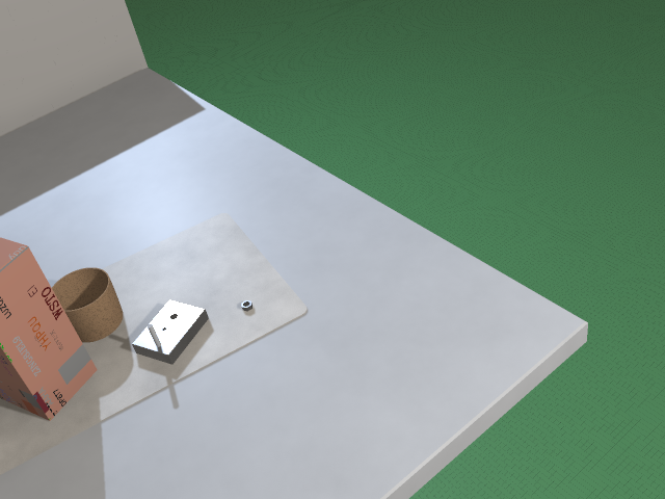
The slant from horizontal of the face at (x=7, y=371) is 90 degrees.
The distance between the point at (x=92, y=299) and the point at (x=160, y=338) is 11.4 cm.
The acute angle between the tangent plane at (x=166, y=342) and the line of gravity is 89 degrees.
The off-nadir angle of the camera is 50 degrees.
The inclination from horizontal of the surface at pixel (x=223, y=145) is 0 degrees.
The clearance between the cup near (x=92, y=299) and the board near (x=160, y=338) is 4.0 cm.
